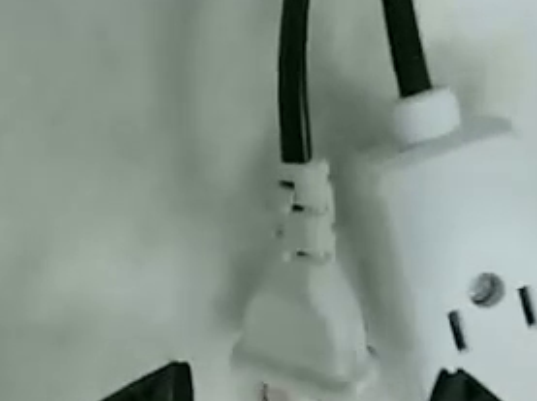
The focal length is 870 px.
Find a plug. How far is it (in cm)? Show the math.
Location: (303, 347)
Opposite edges: (242, 325), (357, 298)
Apparent size = sqrt((357 - 242)^2 + (325 - 298)^2) = 118 px
True size ≈ 2.2 cm
Distance = focal length * true size / apparent size = 870 * 2.2 / 118 = 16.2 cm
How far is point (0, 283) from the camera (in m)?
0.160
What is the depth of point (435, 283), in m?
0.145
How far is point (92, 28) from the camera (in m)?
0.156
